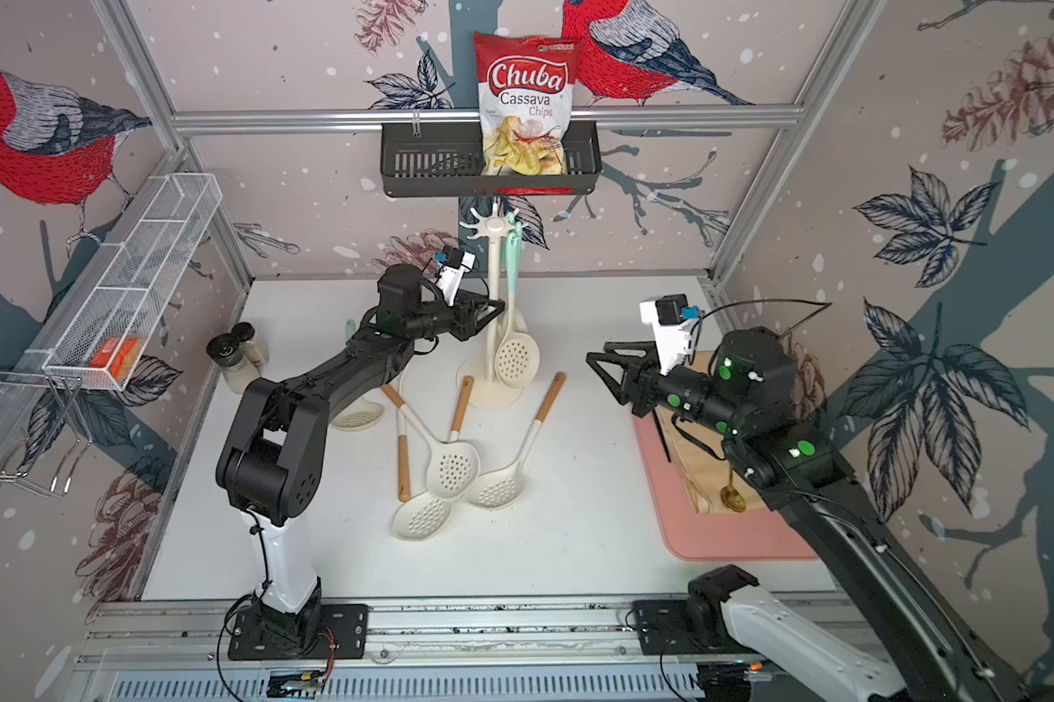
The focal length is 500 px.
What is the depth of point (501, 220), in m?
0.746
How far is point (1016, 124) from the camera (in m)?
0.601
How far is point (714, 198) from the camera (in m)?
1.145
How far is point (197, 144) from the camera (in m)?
1.000
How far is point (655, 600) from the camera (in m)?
0.768
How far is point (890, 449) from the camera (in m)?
0.793
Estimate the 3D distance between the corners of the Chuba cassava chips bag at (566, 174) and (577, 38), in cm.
22.2
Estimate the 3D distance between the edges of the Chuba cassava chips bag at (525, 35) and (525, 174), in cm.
22.8
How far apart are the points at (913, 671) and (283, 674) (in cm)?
74.6
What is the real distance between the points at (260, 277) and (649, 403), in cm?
101.4
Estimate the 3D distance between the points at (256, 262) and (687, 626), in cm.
115.2
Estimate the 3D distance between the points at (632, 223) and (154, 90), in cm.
103.1
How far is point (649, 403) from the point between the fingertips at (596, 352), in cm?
10.5
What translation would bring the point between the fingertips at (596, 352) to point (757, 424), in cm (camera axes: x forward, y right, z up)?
-16.7, 12.2, -6.4
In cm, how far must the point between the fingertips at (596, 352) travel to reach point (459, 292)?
23.6
